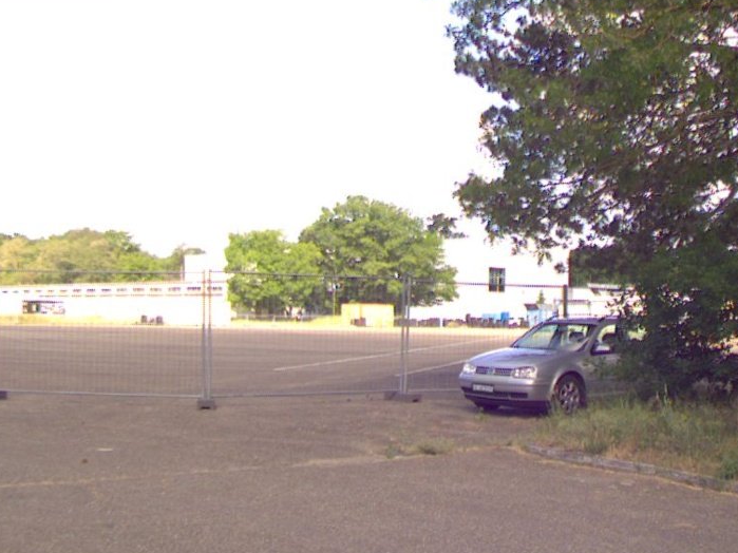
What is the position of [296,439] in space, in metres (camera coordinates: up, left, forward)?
(-1.82, 0.83, 12.03)

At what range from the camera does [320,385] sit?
19.8 meters

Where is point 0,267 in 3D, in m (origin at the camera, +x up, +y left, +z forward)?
(0.12, 5.63, 16.16)

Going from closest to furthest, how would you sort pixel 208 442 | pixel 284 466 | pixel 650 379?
pixel 284 466 < pixel 208 442 < pixel 650 379

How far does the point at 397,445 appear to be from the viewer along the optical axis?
11.9 metres

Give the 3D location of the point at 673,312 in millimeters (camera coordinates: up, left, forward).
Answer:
(-429, -3651, 12512)

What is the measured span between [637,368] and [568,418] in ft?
3.88

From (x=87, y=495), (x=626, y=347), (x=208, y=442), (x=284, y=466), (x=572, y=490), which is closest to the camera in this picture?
(x=87, y=495)

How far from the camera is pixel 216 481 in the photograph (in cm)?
906

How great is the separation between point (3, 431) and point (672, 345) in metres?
8.70

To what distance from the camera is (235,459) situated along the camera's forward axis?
10.5 meters

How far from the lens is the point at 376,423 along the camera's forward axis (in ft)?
45.1

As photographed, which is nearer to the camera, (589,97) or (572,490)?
(572,490)

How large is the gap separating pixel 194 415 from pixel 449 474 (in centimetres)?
541

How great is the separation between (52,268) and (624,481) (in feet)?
32.3

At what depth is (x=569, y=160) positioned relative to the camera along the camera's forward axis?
13.1m

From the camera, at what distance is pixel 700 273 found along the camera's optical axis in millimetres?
12206

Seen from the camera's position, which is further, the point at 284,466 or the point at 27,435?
the point at 27,435

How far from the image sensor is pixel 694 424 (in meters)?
10.7

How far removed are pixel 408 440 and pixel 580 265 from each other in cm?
907

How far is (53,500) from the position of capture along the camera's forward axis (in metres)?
8.00

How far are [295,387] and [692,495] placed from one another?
36.2 ft

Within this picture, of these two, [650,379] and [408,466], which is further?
[650,379]
